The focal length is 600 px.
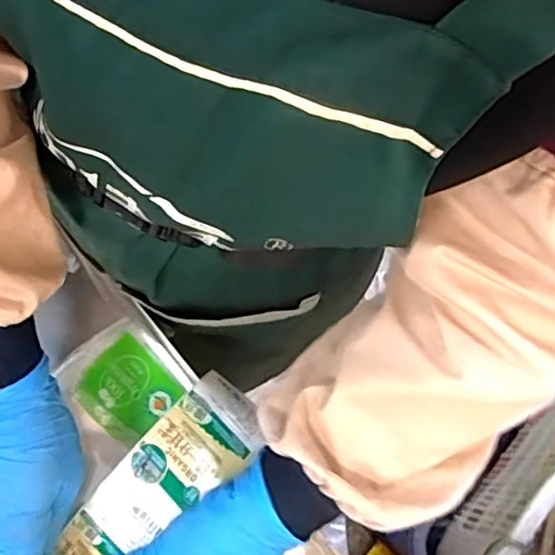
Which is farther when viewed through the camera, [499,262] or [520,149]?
[499,262]

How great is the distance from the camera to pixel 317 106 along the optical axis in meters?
0.238

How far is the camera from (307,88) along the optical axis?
0.763 feet

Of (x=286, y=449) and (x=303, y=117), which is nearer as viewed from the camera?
(x=303, y=117)

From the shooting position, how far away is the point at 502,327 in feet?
1.104

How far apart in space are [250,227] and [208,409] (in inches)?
8.08

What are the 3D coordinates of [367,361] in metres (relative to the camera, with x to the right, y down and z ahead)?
(0.046, 0.043, 0.355)

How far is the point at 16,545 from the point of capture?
0.377 meters

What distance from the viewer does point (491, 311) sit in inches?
13.32

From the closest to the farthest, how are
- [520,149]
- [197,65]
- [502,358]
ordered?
[197,65]
[520,149]
[502,358]

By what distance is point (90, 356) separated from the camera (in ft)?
1.596

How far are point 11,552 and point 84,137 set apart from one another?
265mm

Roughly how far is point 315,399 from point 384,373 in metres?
0.047

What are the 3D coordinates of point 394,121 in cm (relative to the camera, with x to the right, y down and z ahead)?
(4.6, -6.4, 24.6)

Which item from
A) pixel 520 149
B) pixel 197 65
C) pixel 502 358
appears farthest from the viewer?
pixel 502 358

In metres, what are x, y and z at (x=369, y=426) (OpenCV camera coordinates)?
(0.046, 0.077, 0.354)

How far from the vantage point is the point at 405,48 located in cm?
21.6

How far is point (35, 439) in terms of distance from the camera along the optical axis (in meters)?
0.385

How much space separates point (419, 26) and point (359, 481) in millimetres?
256

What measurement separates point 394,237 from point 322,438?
0.432ft

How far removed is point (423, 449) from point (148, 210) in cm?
19.6

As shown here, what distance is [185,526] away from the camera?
1.315ft

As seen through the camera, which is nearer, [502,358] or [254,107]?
[254,107]
